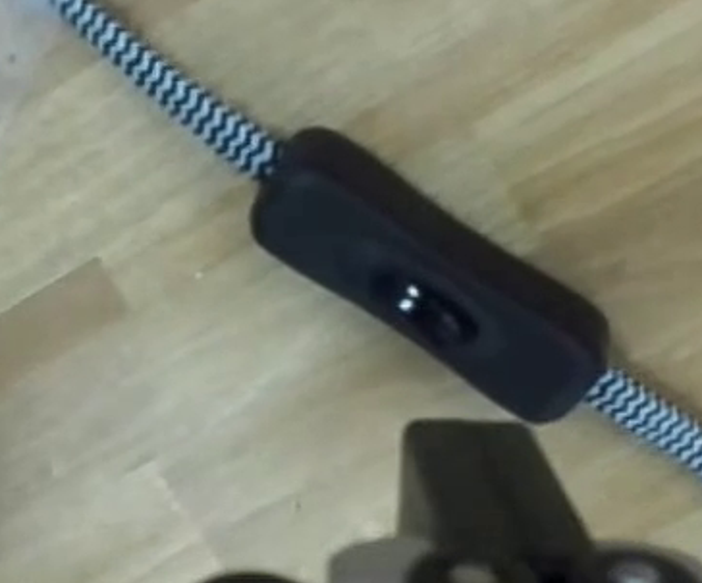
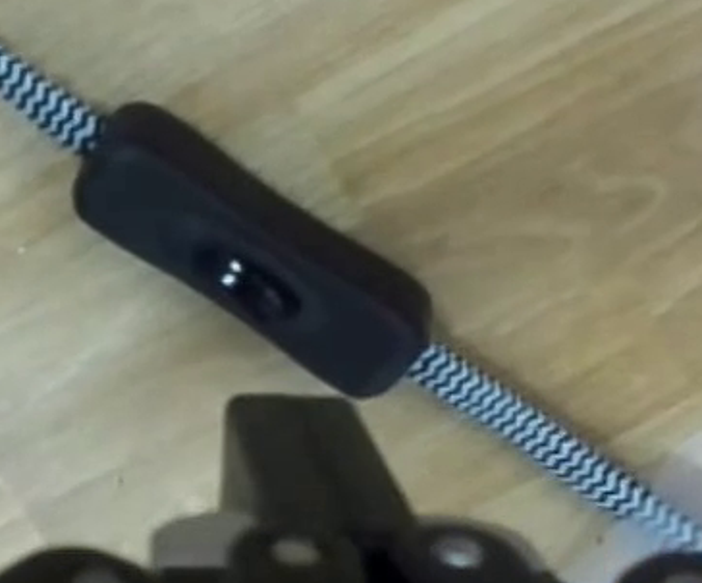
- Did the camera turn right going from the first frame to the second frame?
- yes
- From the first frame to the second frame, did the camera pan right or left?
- right
